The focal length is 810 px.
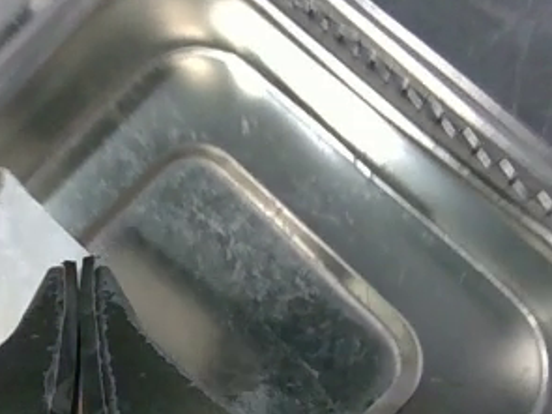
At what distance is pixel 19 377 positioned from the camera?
0.088 m

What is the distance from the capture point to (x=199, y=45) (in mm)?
234

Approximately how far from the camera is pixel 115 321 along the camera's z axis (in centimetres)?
11.2

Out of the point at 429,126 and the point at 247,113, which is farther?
the point at 247,113

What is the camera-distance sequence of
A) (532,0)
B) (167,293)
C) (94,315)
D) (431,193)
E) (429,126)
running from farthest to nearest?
(532,0)
(167,293)
(431,193)
(429,126)
(94,315)

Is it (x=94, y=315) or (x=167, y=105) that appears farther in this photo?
(x=167, y=105)

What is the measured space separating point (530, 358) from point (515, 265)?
0.029 m

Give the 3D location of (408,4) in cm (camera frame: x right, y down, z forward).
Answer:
(3.7, -6.0, 25.2)

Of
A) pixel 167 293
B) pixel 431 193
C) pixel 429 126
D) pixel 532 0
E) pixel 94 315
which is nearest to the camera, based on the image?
pixel 94 315

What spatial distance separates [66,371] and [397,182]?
141 millimetres

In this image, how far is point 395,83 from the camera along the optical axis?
0.184 metres

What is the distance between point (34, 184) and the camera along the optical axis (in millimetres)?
233

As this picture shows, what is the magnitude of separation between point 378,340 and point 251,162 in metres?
0.059

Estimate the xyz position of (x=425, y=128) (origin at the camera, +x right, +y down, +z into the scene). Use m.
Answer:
(0.031, -0.017, 0.185)

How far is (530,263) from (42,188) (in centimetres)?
13.1

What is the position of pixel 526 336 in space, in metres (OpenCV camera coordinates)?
(0.058, 0.031, 0.214)

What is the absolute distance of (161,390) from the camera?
0.088 m

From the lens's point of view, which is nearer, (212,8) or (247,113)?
(212,8)

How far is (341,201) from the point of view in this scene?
0.228 m

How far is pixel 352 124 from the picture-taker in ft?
0.694

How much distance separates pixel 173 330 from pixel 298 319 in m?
0.034

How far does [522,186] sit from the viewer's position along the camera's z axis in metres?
0.178

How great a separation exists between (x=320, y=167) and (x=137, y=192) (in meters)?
0.052
